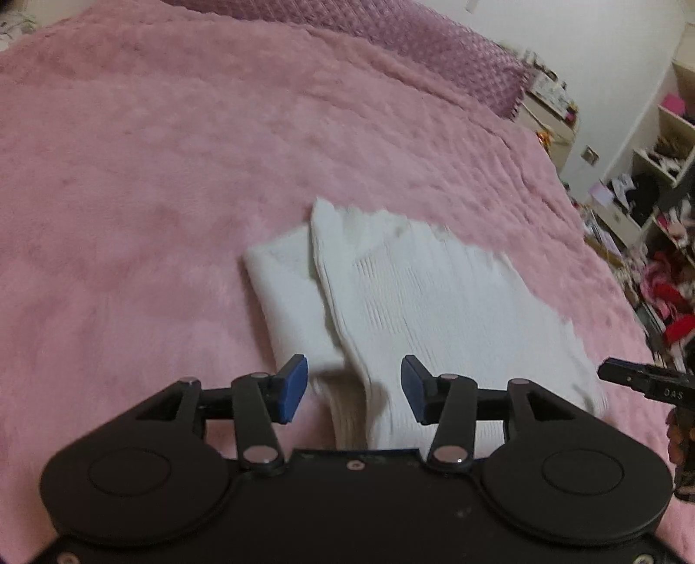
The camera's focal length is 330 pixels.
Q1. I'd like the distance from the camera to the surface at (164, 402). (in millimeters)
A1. approximately 74 millimeters

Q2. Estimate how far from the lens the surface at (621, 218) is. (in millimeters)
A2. approximately 1764 millimeters

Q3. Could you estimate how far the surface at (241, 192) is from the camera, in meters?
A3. approximately 0.306 meters

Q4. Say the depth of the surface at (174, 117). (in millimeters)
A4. approximately 378 millimeters

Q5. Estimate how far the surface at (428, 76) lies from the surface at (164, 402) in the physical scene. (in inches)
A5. approximately 52.8 inches

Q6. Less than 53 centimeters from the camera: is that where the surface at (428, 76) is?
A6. no

